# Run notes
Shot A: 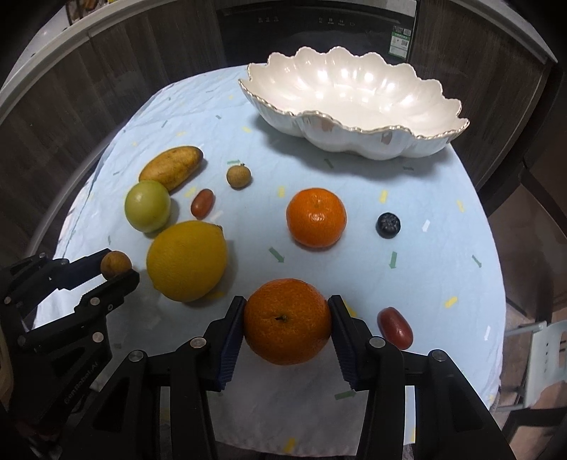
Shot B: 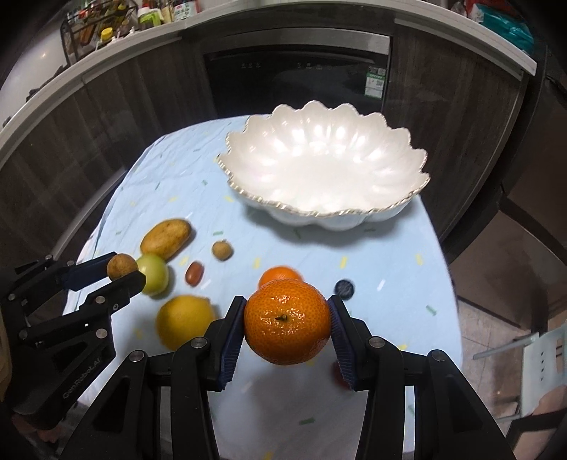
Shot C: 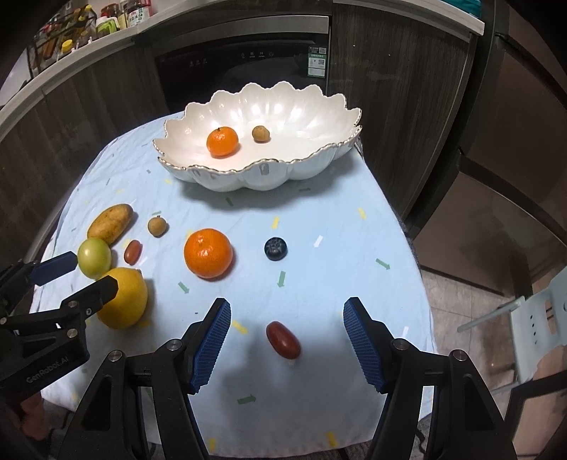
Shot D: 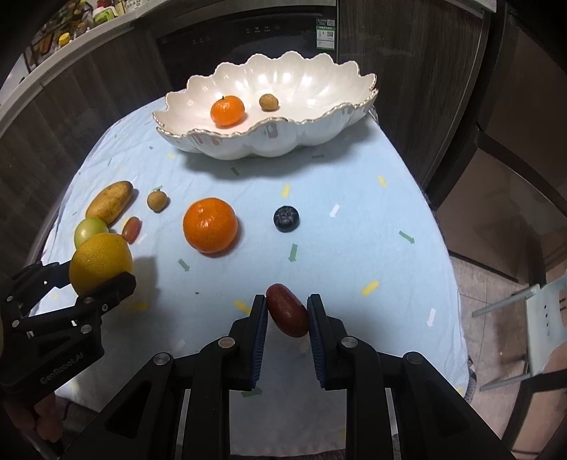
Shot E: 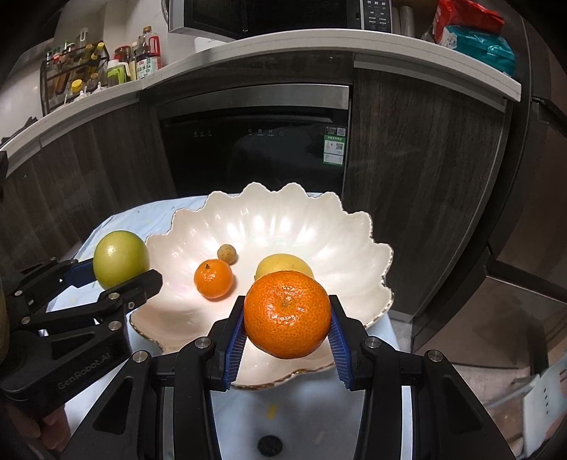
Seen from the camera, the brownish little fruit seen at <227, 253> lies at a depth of 27.5 cm.
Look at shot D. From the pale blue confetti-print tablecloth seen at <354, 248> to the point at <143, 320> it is 18.8 cm.
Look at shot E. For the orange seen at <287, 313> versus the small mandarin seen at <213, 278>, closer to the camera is the orange.
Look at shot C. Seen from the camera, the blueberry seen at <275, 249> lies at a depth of 19.8 cm.
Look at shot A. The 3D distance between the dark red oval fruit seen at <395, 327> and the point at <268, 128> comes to 25.3 cm.
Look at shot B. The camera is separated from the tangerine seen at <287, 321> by 9.1 cm.
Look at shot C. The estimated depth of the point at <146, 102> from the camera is 54.8 cm.
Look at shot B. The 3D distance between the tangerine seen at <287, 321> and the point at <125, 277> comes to 11.7 cm.
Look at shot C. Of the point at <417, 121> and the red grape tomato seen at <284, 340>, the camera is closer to the red grape tomato seen at <284, 340>.
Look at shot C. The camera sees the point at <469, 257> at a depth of 54.5 cm.
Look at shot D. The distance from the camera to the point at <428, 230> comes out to 16.5 cm.
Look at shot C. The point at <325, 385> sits 14.0 cm from the camera.
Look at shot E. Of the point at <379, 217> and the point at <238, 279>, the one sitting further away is the point at <379, 217>.
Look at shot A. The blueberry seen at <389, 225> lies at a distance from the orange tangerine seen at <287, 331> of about 12.3 cm.
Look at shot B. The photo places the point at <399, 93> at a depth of 37.0 cm.
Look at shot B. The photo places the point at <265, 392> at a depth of 16.5 cm.
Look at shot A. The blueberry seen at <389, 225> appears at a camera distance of 16.4 cm.
